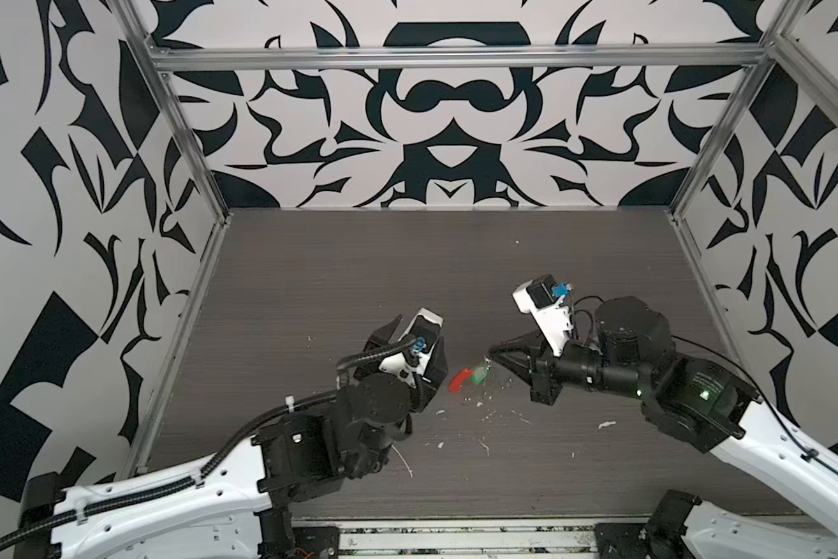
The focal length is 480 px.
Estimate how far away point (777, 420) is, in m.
0.47
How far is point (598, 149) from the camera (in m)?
1.16
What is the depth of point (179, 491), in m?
0.45
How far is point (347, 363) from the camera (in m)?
0.42
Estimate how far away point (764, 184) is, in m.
0.96
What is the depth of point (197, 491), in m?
0.46
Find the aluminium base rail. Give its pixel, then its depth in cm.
(368, 550), 76.3 cm
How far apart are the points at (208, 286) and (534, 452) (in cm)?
79.8
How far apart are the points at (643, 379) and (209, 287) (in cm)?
95.7
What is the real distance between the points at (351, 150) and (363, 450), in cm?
77.8
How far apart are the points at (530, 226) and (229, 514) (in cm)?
91.8
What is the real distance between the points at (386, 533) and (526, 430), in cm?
29.6
